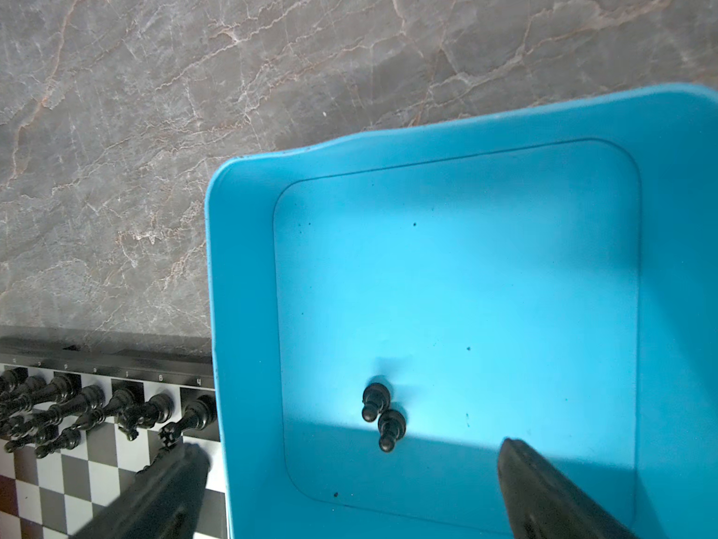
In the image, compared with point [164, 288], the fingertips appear lower.
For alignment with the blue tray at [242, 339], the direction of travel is left.
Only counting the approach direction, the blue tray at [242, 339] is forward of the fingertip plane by 6.9 centimeters.
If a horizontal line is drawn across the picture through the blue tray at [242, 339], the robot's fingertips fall below it.
